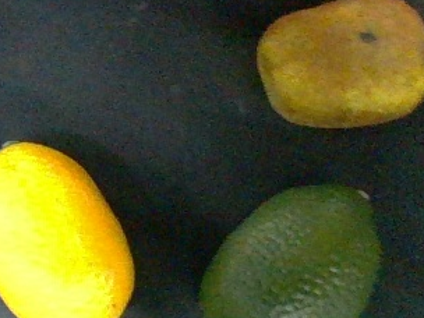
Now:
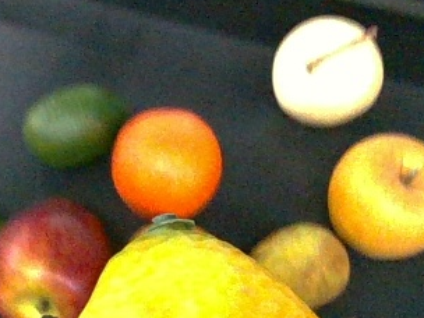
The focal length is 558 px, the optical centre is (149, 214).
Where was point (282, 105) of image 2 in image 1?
out of view
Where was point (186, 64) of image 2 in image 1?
out of view
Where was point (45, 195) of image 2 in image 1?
out of view
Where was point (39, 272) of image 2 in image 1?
out of view
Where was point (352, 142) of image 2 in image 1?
out of view
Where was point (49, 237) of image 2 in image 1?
out of view
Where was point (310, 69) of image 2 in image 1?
out of view
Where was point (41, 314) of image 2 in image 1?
out of view
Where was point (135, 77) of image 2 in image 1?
out of view
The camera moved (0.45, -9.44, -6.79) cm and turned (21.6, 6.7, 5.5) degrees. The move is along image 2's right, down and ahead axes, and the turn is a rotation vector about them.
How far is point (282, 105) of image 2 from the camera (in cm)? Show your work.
Match in image 1: out of view, so can't triangulate
Estimated depth ≈ 44.6 cm
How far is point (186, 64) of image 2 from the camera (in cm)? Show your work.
Match in image 1: out of view, so can't triangulate
Estimated depth ≈ 48.5 cm
